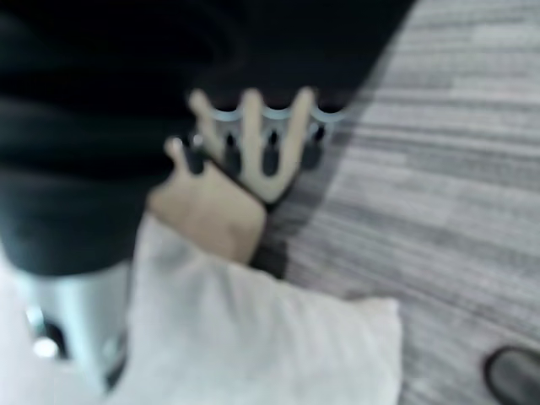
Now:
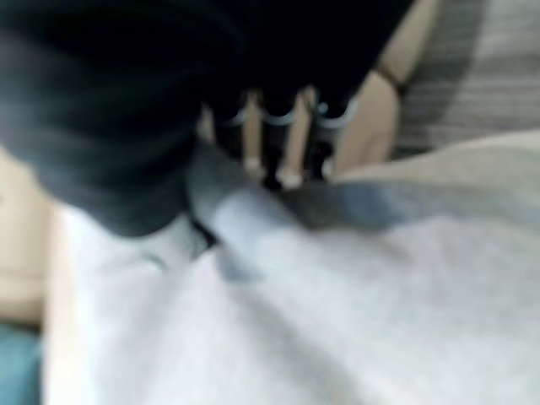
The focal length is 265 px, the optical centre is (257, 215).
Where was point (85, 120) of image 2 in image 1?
on the gripper
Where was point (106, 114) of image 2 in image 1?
on the gripper
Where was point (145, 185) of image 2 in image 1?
on the gripper
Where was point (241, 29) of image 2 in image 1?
on the gripper
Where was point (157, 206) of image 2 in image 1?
on the gripper
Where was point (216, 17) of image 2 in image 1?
on the gripper
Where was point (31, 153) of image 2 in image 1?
moved
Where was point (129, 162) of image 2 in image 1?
on the gripper
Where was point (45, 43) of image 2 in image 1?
on the gripper
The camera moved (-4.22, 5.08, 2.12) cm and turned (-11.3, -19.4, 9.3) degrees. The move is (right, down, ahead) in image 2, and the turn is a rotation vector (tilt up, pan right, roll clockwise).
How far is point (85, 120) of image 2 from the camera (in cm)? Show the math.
Same point in image 1: it moves with the camera, so can't triangulate
Estimated depth ≈ 5.4 cm
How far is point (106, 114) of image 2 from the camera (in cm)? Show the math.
Same point in image 1: it moves with the camera, so can't triangulate
Estimated depth ≈ 5.5 cm
